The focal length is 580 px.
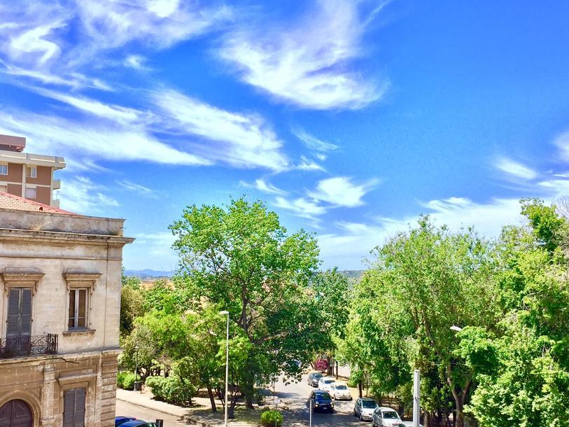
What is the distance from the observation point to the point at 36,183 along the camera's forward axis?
7904cm

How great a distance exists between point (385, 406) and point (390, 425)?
9770 millimetres

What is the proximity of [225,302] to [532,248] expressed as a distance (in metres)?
22.2

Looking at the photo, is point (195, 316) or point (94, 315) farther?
point (195, 316)

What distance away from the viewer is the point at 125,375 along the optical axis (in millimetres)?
49211

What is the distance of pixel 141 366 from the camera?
49.3m

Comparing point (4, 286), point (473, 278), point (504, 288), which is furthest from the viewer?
point (473, 278)

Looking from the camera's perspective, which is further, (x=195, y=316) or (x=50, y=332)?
(x=195, y=316)

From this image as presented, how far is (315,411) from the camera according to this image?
1771 inches

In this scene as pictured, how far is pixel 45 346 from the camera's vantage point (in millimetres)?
22805

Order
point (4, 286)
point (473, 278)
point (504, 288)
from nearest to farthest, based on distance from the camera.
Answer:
point (4, 286) → point (504, 288) → point (473, 278)

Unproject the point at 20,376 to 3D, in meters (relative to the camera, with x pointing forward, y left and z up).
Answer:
(22.03, 10.17, -6.31)

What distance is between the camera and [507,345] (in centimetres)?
2582

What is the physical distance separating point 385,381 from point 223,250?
15.2 m

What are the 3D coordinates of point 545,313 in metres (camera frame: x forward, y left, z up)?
(23.67, -10.78, -4.16)

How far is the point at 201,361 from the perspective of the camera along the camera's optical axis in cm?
3847

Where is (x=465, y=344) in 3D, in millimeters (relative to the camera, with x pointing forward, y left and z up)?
(29161, -9248, -6672)

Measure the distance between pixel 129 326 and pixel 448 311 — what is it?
28.7m

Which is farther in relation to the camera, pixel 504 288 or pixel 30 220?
pixel 504 288

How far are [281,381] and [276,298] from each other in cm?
2511

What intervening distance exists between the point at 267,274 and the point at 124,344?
45.9ft

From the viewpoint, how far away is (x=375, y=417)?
131ft

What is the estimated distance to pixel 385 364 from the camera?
41189 mm
